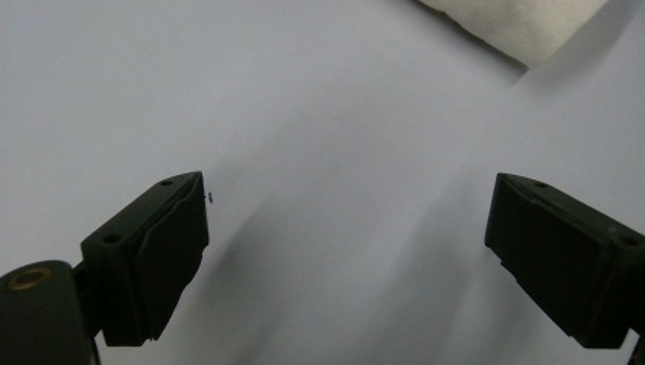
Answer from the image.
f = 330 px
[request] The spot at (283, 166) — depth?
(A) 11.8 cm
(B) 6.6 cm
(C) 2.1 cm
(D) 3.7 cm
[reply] (A) 11.8 cm
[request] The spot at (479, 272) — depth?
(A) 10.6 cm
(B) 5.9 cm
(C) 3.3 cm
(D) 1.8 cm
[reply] (A) 10.6 cm
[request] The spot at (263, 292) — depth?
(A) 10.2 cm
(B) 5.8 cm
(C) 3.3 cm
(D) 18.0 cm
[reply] (A) 10.2 cm
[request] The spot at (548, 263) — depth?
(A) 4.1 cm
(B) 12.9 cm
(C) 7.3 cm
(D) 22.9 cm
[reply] (C) 7.3 cm
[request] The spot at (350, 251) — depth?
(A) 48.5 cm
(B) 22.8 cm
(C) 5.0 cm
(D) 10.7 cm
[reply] (D) 10.7 cm
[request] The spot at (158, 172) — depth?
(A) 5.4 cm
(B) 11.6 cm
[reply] (B) 11.6 cm
